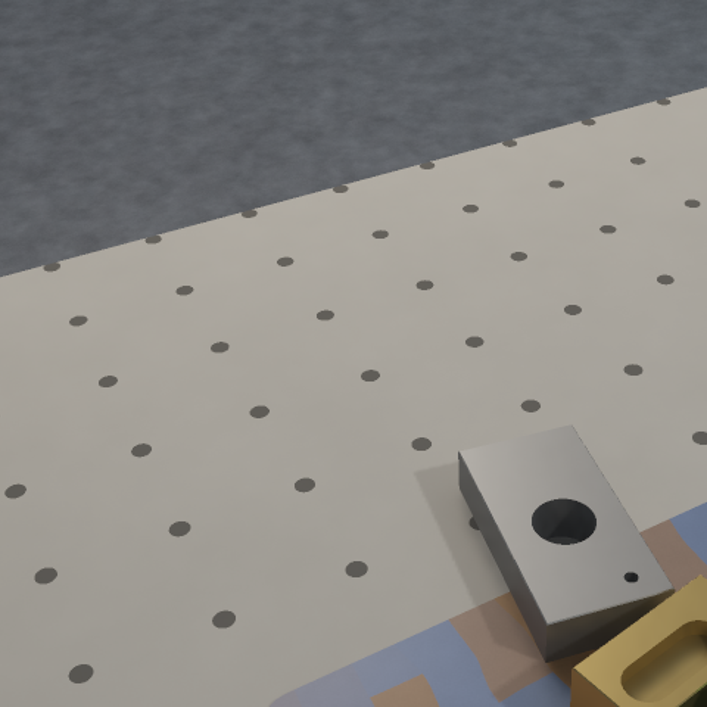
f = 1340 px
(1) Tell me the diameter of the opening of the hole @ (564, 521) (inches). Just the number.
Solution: 1.0
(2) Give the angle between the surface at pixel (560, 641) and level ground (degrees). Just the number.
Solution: 90
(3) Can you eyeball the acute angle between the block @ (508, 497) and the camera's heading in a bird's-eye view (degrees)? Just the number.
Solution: 12
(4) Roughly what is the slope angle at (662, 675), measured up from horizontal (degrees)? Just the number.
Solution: 0
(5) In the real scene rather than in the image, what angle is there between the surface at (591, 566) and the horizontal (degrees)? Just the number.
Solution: 0
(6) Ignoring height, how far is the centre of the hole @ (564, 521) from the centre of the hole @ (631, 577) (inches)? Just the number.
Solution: 1.5
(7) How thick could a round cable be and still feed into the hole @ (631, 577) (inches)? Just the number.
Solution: 0.2
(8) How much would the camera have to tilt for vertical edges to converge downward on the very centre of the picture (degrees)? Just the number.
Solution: 53
